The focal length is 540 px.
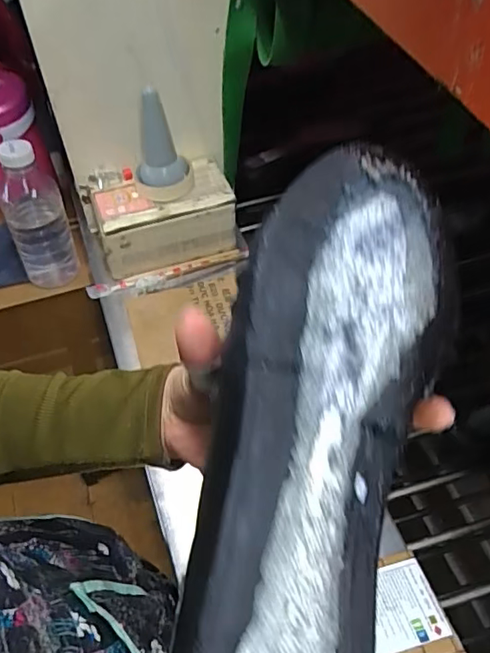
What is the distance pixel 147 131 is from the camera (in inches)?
30.28

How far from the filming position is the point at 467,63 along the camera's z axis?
36.3 centimetres

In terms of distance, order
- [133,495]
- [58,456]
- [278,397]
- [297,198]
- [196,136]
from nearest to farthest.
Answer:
[278,397]
[297,198]
[58,456]
[196,136]
[133,495]

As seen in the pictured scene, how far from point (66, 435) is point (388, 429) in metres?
0.207

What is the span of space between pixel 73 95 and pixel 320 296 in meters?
0.656

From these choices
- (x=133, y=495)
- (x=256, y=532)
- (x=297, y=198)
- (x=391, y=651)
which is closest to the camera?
(x=256, y=532)

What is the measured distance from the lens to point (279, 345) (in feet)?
0.636

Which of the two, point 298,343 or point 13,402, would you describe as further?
point 13,402

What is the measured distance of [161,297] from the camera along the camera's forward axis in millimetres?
781

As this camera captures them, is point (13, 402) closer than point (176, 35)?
Yes

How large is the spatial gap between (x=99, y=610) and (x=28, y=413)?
0.505ft

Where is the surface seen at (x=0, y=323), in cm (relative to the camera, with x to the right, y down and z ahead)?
(-42.4, -0.1, 90.4)

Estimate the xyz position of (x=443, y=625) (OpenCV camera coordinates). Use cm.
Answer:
(18.9, 28.6, 48.7)

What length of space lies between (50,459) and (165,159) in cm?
57.3

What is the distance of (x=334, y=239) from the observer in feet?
0.756

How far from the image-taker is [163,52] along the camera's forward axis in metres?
0.787

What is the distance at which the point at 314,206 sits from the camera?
0.777 feet

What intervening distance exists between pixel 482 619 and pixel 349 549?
77.3 centimetres

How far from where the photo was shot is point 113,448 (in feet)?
1.018

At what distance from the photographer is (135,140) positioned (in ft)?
2.610

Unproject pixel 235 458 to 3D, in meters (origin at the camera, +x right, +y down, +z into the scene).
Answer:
(-0.003, 0.046, 0.178)

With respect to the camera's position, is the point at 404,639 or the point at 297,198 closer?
the point at 297,198
